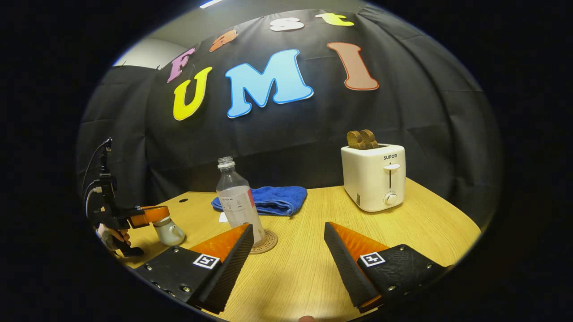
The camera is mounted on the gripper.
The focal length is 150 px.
closest between the point at <346, 85> and the round coaster seen at <269, 242> - the round coaster seen at <269, 242>
the folded blue towel seen at <273, 199> vs the white toaster seen at <373, 176> farther - the folded blue towel
the point at <398, 228> camera distance - 18.2 centimetres
